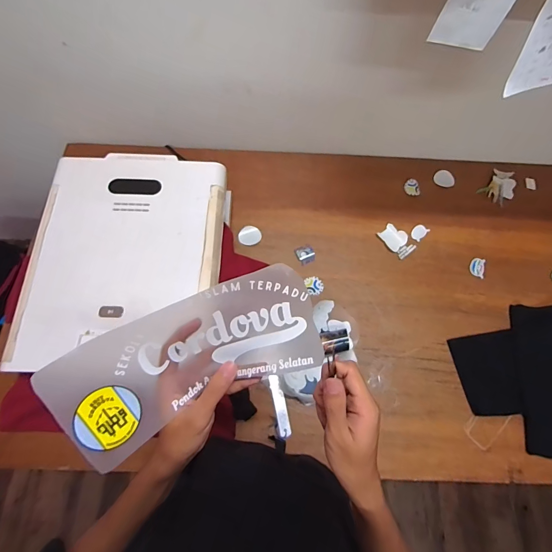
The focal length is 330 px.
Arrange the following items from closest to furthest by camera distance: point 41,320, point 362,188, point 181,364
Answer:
point 181,364
point 41,320
point 362,188

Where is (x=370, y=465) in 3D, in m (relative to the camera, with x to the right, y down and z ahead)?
(0.091, 0.183, 0.314)

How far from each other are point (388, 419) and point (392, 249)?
0.447 meters

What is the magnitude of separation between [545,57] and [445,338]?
0.612 meters

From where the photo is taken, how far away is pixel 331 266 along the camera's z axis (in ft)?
2.979

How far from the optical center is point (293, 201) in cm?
98.2

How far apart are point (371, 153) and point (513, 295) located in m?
0.590

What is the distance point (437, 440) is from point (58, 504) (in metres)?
1.506

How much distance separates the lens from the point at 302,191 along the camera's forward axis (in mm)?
997

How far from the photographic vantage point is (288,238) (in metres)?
0.929

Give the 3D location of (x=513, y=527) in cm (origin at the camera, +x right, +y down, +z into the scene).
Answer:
(100.0, 105.9, 137.3)

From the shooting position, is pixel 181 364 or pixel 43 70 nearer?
pixel 181 364

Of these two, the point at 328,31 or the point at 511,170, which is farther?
the point at 511,170

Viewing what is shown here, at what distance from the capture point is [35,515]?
4.307 feet

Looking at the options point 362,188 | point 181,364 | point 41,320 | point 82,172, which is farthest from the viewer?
point 362,188

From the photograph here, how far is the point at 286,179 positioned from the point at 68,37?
112.1cm

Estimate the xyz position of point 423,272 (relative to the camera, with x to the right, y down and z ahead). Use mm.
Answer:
(408, -9, 900)

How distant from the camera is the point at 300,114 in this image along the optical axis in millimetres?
1002

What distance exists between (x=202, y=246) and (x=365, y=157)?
657mm

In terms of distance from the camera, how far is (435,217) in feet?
3.211

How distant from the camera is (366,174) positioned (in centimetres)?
103.5

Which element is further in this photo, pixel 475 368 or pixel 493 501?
pixel 493 501

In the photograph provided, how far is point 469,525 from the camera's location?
1.381 metres
